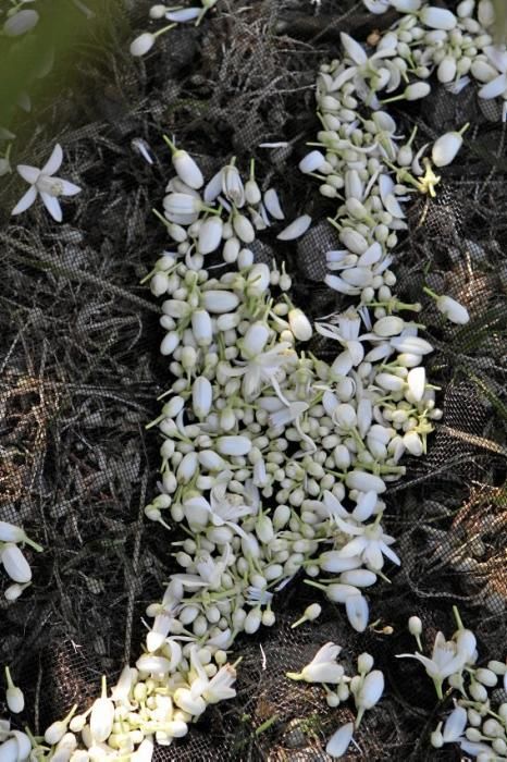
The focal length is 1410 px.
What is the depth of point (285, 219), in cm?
72.0
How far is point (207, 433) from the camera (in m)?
0.69
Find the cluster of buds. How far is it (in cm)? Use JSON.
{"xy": [272, 426], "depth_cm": 69.1}
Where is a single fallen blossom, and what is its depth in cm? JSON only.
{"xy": [46, 185], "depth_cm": 69.8}
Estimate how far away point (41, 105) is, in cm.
70.3
